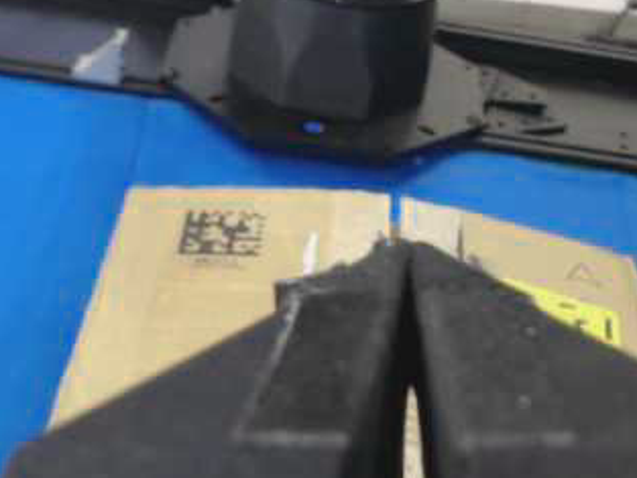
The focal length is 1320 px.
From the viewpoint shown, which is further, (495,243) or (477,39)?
(477,39)

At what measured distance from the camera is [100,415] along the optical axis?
0.105 metres

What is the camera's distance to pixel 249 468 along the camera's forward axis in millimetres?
94

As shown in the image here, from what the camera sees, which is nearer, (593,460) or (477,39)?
(593,460)

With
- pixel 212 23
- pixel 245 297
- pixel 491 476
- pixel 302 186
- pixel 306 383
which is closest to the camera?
pixel 491 476

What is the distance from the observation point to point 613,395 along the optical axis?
4.15 inches

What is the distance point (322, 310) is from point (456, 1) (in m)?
1.081

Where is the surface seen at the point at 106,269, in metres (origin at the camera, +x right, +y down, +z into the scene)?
(-0.075, 0.011, 0.477)

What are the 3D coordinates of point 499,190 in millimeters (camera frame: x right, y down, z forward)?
(111, -30, 803)

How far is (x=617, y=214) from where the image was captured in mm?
798

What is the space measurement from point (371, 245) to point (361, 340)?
14.86 inches

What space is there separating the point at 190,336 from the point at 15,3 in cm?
54.7

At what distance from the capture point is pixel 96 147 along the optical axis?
77.2 centimetres

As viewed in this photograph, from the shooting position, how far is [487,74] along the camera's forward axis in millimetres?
934

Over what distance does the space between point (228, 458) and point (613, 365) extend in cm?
3.8

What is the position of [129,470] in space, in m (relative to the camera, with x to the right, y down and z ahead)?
(-0.013, 0.016, 0.094)

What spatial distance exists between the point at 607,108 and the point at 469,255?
18.18 inches

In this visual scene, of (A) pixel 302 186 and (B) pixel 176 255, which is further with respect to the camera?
(A) pixel 302 186

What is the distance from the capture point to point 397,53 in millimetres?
790

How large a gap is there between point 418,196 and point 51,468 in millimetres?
691

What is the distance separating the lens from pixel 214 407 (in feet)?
0.347

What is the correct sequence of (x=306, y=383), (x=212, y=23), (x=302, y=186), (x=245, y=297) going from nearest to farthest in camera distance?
1. (x=306, y=383)
2. (x=245, y=297)
3. (x=302, y=186)
4. (x=212, y=23)

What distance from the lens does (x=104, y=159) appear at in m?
0.762
